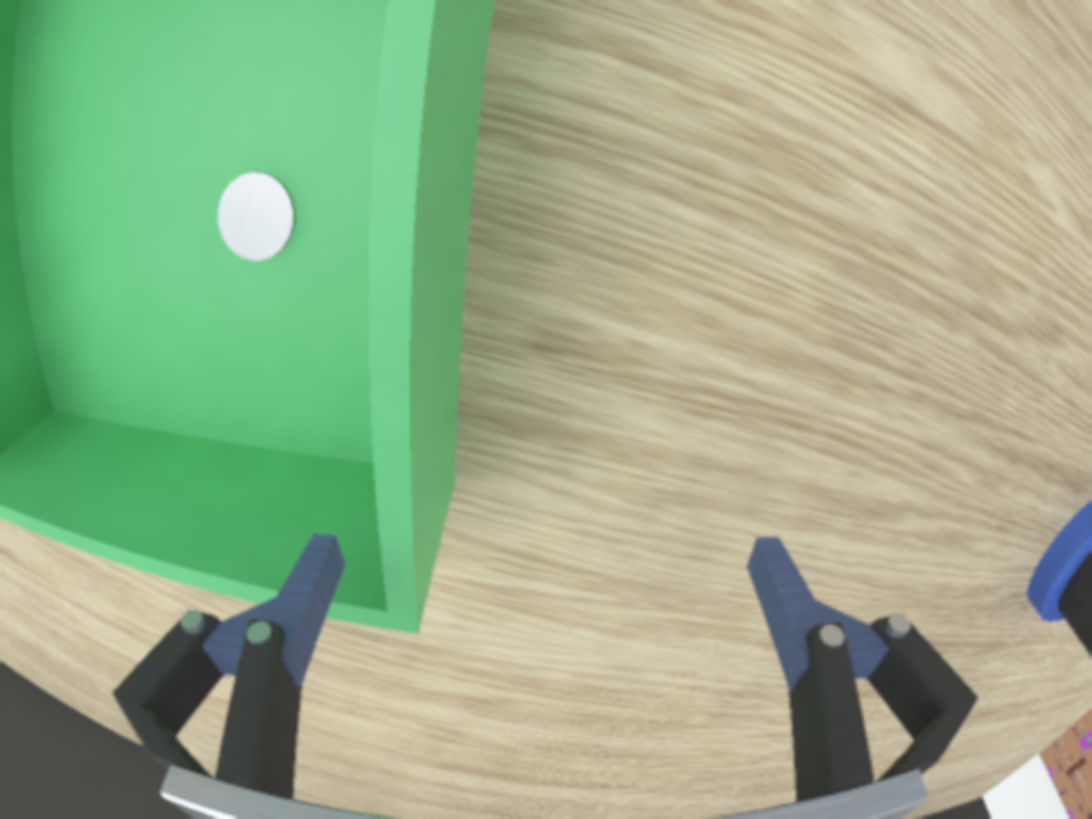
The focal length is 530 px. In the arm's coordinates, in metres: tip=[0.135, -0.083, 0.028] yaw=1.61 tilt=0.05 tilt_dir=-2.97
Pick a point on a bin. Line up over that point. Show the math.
Bin: at (205, 346)
Where the gripper would land: (548, 412)
Gap right in the image ≈ -0.109 m
Gap up in the image ≈ 0.023 m
Image right, in the arm's axes = (cos(yaw), sin(yaw)) = (cos(1.61), sin(1.61)) = (-0.039, 0.999)
Image up, in the arm's axes = (-sin(yaw), cos(yaw)) = (-0.999, -0.039)
Move = gap right · image right + gap up · image up = -0.109 · (-0.039, 0.999) + 0.023 · (-0.999, -0.039) = (-0.019, -0.110) m
Target = tip + move = (0.135, -0.083) + (-0.019, -0.110) = (0.116, -0.193) m
Distance to move = √((-0.019)² + (-0.110)²) = 0.112 m
Lined up before the move (within 0.02 m)? 0.112 ≥ 0.02, so no
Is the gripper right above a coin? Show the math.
Coin: at (257, 216)
Where the gripper would land: (548, 412)
Gap right in the image ≈ -0.081 m
Gap up in the image ≈ 0.063 m
Image right, in the arm's axes = (cos(yaw), sin(yaw)) = (cos(1.61), sin(1.61)) = (-0.039, 0.999)
Image up, in the arm's axes = (-sin(yaw), cos(yaw)) = (-0.999, -0.039)
Move = gap right · image right + gap up · image up = -0.081 · (-0.039, 0.999) + 0.063 · (-0.999, -0.039) = (-0.060, -0.083) m
Target = tip + move = (0.135, -0.083) + (-0.060, -0.083) = (0.075, -0.166) m
Distance to move = √((-0.060)² + (-0.083)²) = 0.102 m
Lined up (within 0.02 m)? 0.102 ≥ 0.02, so no
